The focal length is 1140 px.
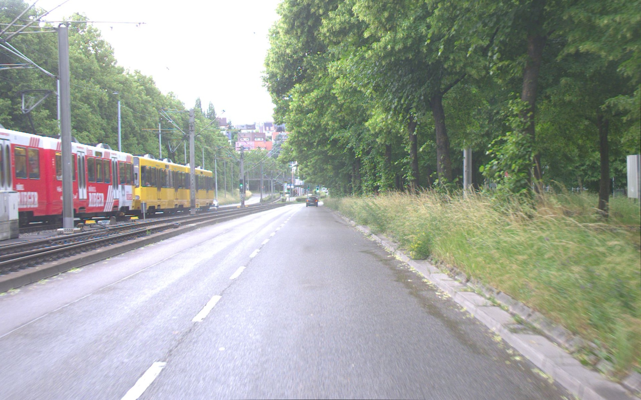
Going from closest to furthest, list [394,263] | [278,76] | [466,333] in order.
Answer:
[466,333] < [394,263] < [278,76]

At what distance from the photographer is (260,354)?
10.2 m

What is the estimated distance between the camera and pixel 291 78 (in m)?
39.1

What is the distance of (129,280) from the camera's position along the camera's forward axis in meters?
18.3

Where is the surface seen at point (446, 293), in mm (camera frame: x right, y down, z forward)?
(1783, 1361, 15979)

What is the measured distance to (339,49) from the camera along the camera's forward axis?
3191 cm

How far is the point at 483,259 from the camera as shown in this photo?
15.2 m

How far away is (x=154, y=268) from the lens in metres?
20.9

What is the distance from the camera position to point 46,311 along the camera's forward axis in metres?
13.7

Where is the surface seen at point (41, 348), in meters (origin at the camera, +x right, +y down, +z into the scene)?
(-2.58, 1.41, 10.66)

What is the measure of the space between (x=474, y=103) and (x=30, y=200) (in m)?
15.9

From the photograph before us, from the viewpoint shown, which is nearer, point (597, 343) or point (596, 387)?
point (596, 387)

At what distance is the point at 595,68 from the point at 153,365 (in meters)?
20.4

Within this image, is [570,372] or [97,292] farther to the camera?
[97,292]

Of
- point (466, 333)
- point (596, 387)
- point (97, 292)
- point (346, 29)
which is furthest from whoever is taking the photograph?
point (346, 29)

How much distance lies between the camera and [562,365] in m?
8.96

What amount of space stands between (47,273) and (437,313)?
7594 millimetres

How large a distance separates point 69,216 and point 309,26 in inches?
815

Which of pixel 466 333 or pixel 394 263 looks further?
pixel 394 263

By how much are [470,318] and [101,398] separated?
593 cm

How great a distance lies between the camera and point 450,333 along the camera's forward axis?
1169 centimetres

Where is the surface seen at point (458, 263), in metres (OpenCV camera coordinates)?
(2.30, 1.09, 18.71)

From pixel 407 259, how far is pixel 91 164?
28.0 m
